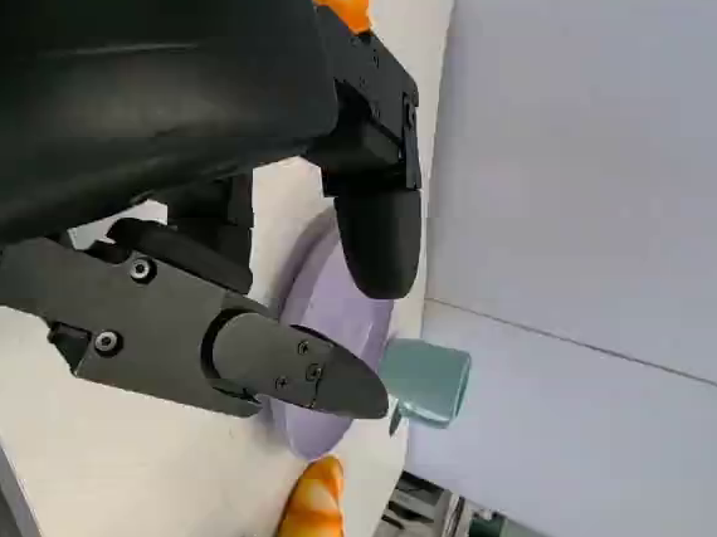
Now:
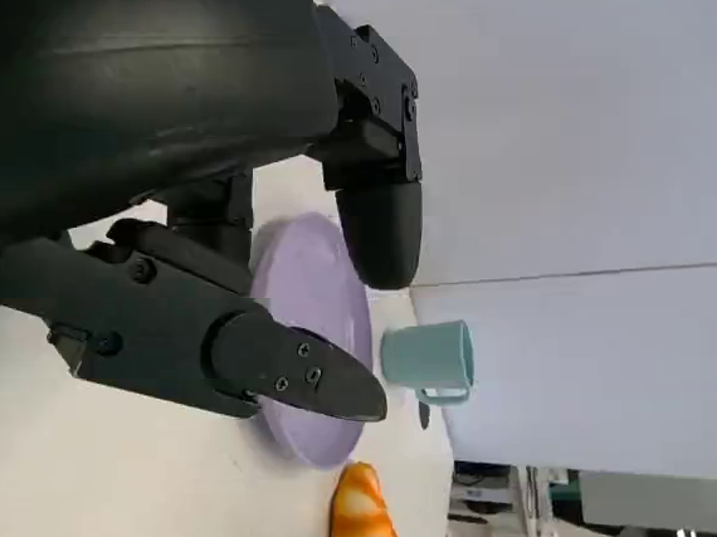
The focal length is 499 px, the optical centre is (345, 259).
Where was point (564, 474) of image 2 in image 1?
[489, 513]
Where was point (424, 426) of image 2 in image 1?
[391, 433]
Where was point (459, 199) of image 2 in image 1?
[507, 236]
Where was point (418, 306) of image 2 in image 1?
[426, 322]
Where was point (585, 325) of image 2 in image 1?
[579, 395]
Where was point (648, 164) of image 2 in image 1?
[704, 271]
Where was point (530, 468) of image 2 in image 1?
[461, 498]
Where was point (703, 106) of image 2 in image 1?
out of view
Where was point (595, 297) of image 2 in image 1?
[599, 374]
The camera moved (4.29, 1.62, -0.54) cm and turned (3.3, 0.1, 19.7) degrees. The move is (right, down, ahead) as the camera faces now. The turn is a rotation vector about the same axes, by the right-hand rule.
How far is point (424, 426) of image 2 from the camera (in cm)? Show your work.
In image 1: (391, 433)
Lens distortion: small
Without the rotation = (391, 433) rotated by (-3.3, -0.1, -19.7) degrees = (453, 439)
Shift in x = 453 - 424 = 29 px
Pixels from centre = 453 - 345 = 108 px
Depth = (focal length × move right - pixels from centre × move ahead) / shift = (499 × 4.29 - 108 × (-0.54)) / 29 = (2140.71 - (-58.32)) / 29 = 2199.03 / 29 = 75.8 cm
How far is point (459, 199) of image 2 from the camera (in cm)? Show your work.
In image 1: (507, 236)
Lens distortion: small
Without the rotation = (507, 236) rotated by (-3.3, -0.1, -19.7) degrees = (493, 211)
Shift in x = 493 - 459 = 34 px
Pixels from centre = 493 - 345 = 148 px
Depth = (focal length × move right - pixels from centre × move ahead) / shift = (499 × 4.29 - 148 × (-0.54)) / 34 = (2140.71 - (-79.92)) / 34 = 2220.63 / 34 = 65.3 cm
